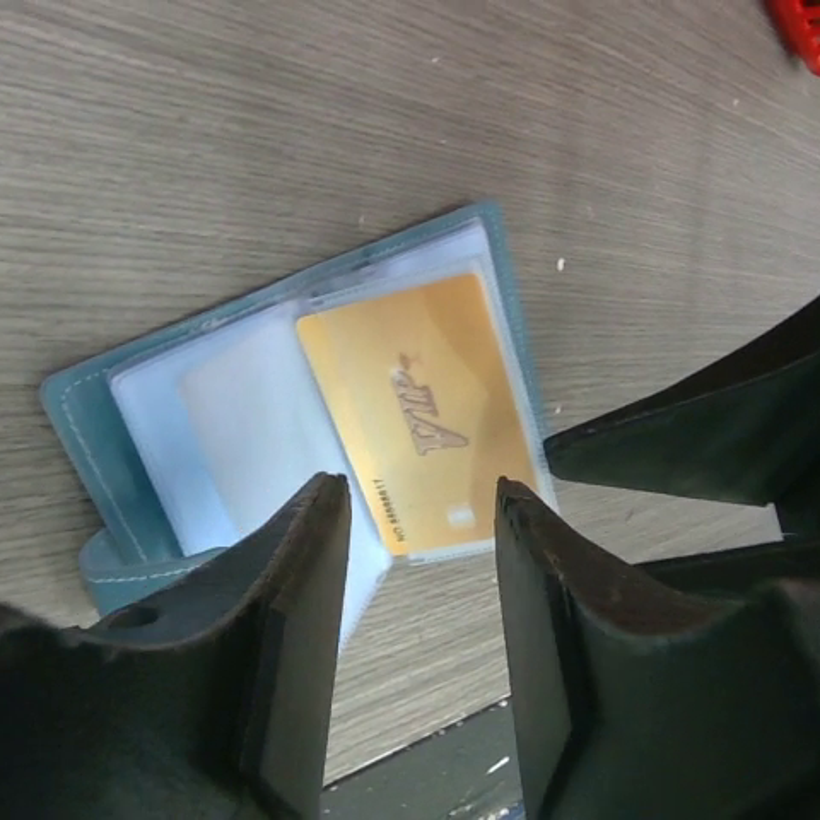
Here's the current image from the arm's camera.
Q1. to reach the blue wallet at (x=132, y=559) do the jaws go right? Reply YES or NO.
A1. NO

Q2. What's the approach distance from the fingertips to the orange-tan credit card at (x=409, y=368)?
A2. 4.6 centimetres

